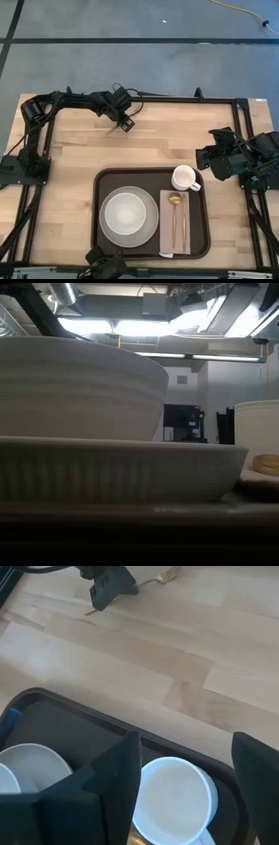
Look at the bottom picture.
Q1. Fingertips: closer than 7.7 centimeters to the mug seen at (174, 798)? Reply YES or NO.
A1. NO

